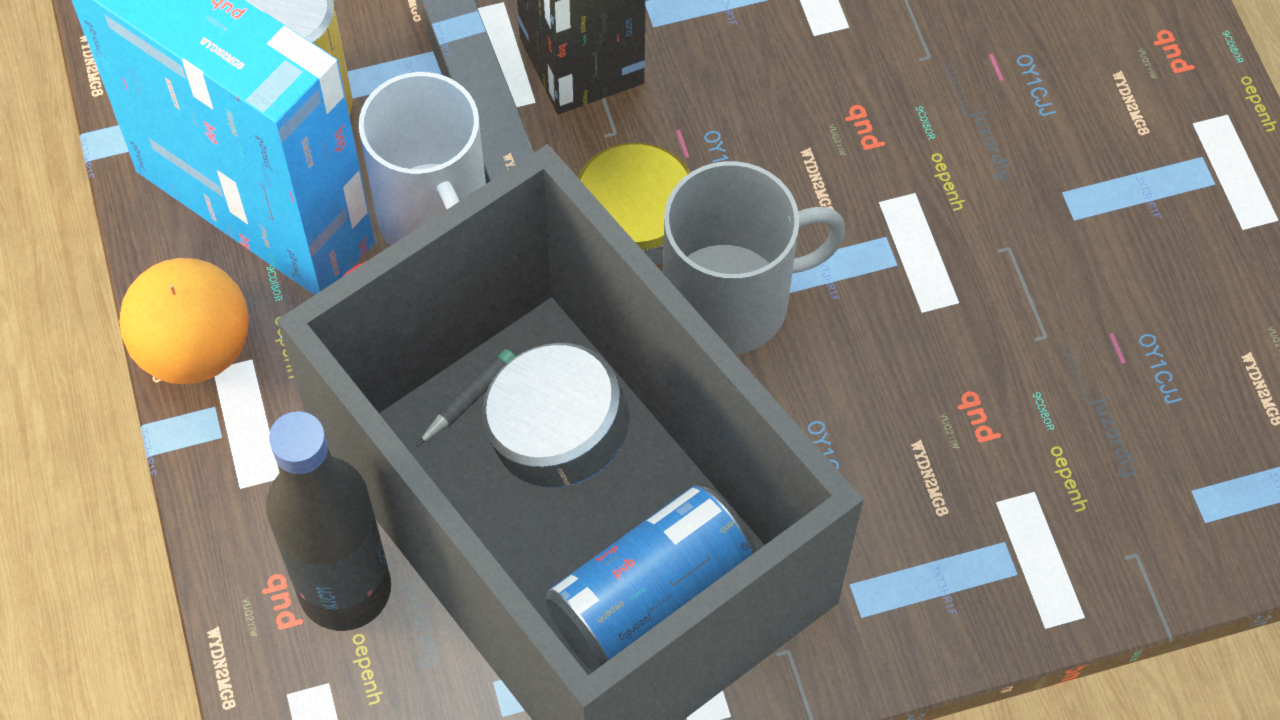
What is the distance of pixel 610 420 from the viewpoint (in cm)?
131.2

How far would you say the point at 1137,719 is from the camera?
2.338 metres

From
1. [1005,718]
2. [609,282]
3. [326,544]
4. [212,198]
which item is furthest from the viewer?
[1005,718]

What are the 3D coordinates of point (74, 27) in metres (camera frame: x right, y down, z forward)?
(-0.410, -0.241, 1.611)

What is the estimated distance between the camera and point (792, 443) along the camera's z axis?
128.0 cm

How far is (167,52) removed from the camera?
1.337 metres

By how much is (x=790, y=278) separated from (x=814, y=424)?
3.88 inches

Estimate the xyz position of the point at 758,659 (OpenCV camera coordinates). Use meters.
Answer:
(0.074, 0.187, 1.390)

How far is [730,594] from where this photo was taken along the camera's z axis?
1.239 meters

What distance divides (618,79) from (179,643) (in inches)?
41.53

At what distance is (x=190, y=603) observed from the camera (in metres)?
1.414

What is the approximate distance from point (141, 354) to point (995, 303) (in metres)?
0.570

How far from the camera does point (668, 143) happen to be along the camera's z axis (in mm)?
1570

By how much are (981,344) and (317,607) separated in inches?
18.76

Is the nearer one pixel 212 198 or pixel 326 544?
pixel 326 544

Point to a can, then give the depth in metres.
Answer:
[648, 575], 1.352 metres

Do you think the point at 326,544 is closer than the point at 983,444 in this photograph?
Yes

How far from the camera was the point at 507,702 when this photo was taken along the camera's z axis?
54.58 inches
